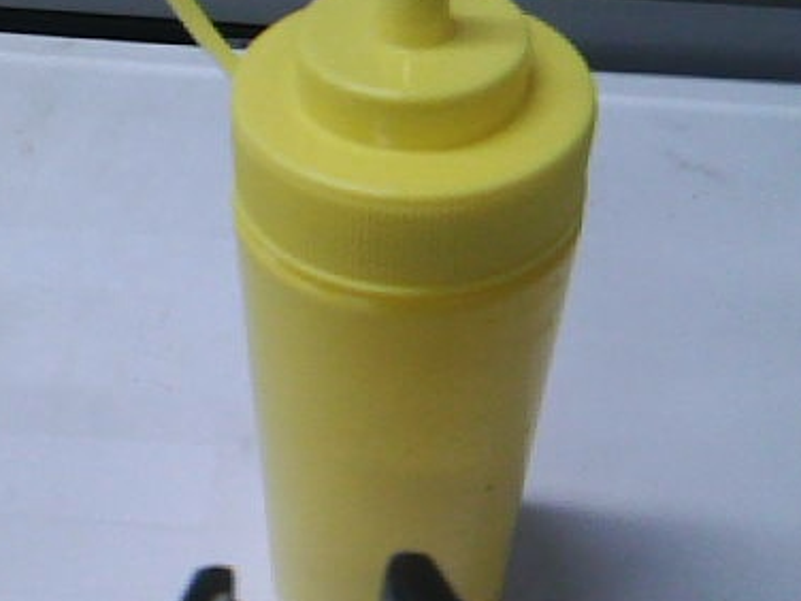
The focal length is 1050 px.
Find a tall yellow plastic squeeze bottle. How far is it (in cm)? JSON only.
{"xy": [414, 116], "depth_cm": 15.5}
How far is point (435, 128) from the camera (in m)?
0.16
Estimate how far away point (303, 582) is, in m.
0.25
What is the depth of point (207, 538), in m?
0.31
